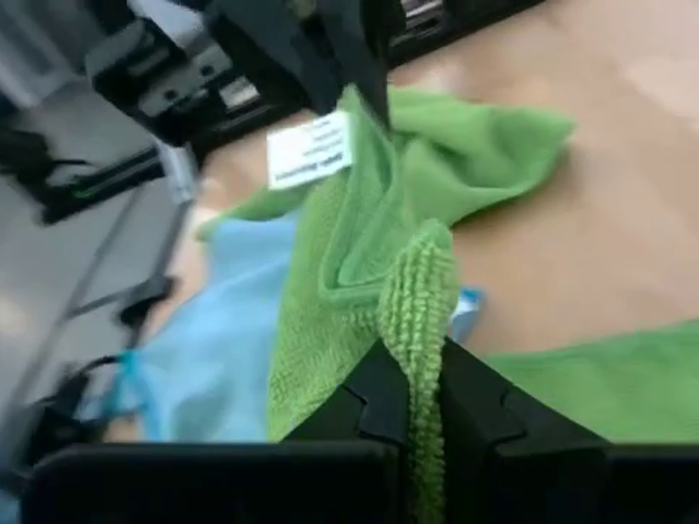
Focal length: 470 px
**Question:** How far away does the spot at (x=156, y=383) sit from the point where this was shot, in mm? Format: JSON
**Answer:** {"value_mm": 304}

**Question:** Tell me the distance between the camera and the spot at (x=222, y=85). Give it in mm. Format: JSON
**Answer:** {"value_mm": 218}

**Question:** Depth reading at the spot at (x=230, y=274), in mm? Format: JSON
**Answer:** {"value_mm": 315}

